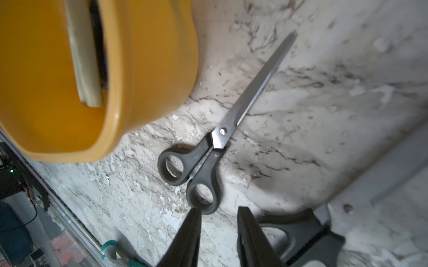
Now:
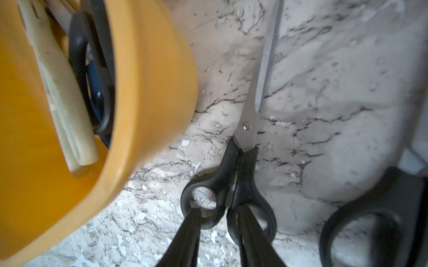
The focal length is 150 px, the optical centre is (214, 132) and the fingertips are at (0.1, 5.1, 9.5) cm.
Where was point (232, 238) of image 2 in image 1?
[186, 198]
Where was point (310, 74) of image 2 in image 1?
[288, 115]
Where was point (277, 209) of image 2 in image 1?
[224, 195]
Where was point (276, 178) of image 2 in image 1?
[232, 175]
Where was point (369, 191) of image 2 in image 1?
[289, 215]
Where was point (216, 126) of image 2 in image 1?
[202, 117]
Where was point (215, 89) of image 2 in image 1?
[210, 86]
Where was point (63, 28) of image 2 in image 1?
out of view
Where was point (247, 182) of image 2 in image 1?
[208, 169]
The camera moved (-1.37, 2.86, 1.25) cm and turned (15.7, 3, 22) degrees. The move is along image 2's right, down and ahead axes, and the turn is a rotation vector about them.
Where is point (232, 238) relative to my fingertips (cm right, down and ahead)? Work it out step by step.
In image 1: (186, 198)
Lens distortion: small
With the camera's turn undone = (186, 198) rotated by (-15.7, -3, -22) degrees = (213, 264)
Disparity in y = 264 - 238 = 26 px
Pixels from centre = 264 - 132 = 132 px
Depth = (focal length * move down - pixels from centre * move ahead) / disparity = (150 * 2.86 - 132 * 1.25) / 26 = (429 - 165) / 26 = 264 / 26 = 10.2 cm
Right of the camera ~ 1.2 cm
Down from the camera ~ 6.7 cm
Offset = (right, down, depth) - fingertips = (1.2, 6.7, 10.2) - (0.1, 5.1, 9.5) = (1.1, 1.6, 0.7) cm
Between the fingers? maybe
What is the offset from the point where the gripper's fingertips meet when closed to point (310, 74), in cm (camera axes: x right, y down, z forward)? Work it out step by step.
In image 1: (288, 115)
Lens distortion: small
With the camera's turn undone = (288, 115) rotated by (-15.7, -3, -22) degrees = (274, 131)
Disparity in y = 131 - 74 = 57 px
Pixels from centre = 131 - 132 = -1 px
Depth = (focal length * move down - pixels from centre * move ahead) / disparity = (150 * 2.86 - (-1) * 1.25) / 57 = (429 - (-1.25)) / 57 = 430.25 / 57 = 7.5 cm
Right of the camera ~ 4.8 cm
Down from the camera ~ -2.7 cm
Offset = (right, down, depth) - fingertips = (4.8, -2.7, 7.5) - (0.1, 5.1, 9.5) = (4.7, -7.8, -2.0) cm
Between the fingers? no
